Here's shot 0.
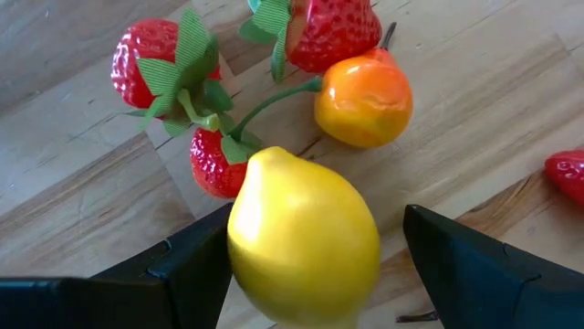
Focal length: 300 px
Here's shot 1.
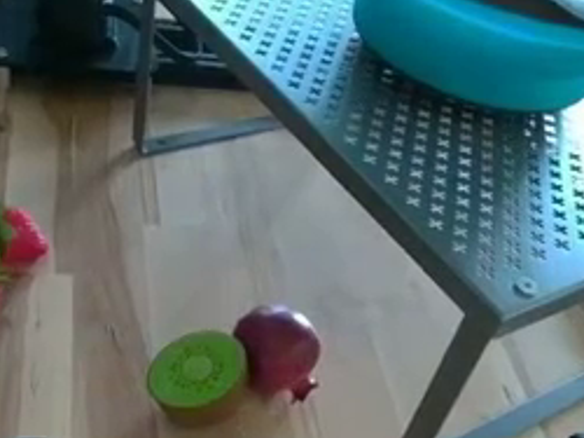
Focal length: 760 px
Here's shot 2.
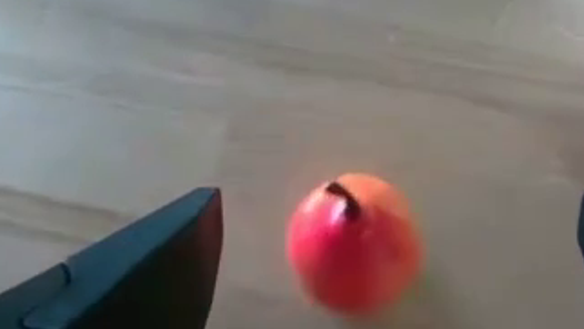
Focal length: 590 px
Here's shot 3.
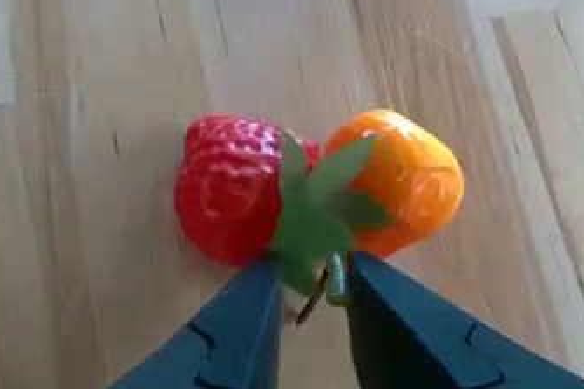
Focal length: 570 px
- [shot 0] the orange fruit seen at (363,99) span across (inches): 1.2
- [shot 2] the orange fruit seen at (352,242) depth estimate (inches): 5.0
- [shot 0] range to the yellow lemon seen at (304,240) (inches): 2.8
